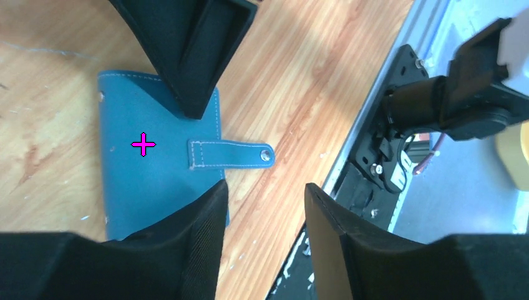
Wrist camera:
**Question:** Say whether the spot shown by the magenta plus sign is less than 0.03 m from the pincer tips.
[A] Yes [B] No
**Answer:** B

